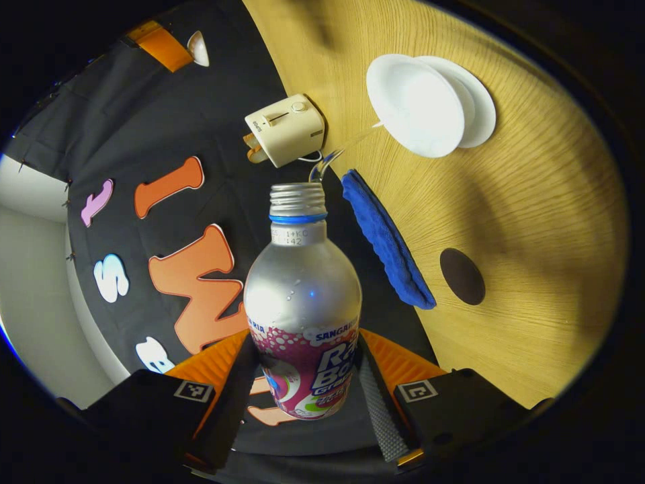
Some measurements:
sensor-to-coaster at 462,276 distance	25.5 cm
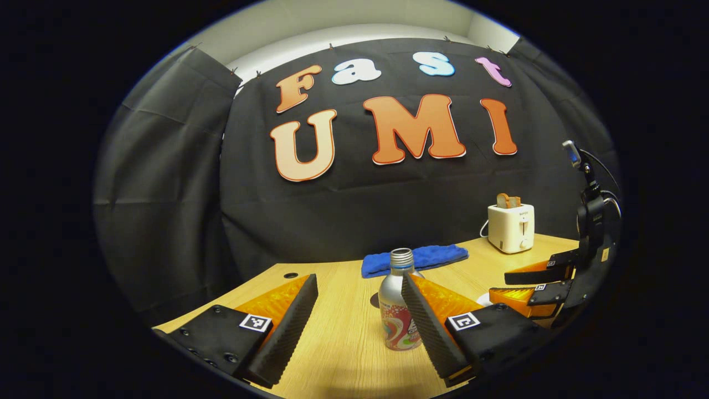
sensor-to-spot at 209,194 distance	55.3 cm
